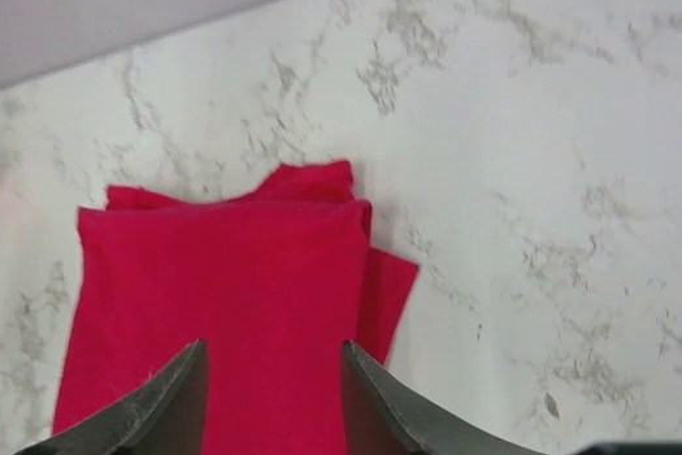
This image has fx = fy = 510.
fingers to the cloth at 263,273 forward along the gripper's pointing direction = 0.14 meters
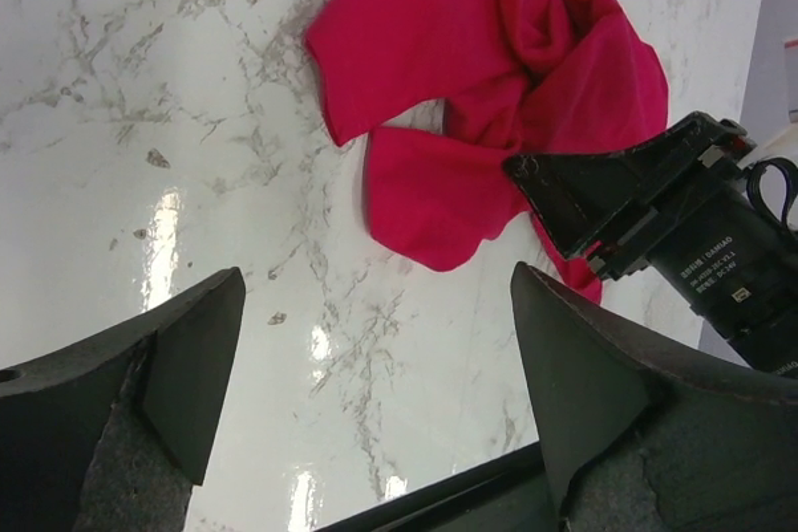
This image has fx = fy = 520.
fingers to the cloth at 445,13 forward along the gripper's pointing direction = 0.20 meters
